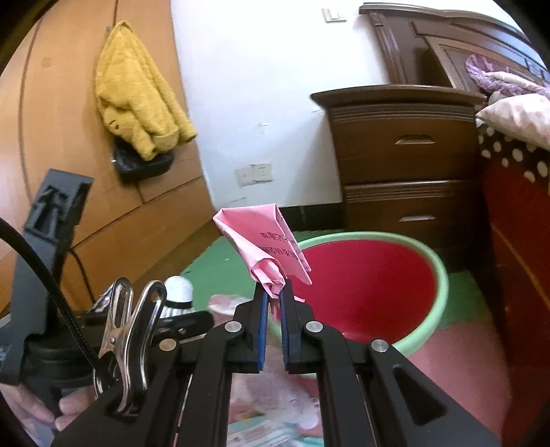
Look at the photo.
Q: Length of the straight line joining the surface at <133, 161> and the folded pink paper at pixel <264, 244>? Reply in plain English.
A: roughly 0.635m
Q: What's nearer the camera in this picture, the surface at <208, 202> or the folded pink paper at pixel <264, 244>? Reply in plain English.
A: Pretty sure it's the folded pink paper at pixel <264, 244>.
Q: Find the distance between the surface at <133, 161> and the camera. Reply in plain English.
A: The surface at <133, 161> sits about 0.526m away.
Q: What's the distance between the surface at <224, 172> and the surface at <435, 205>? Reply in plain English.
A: Around 0.894m.
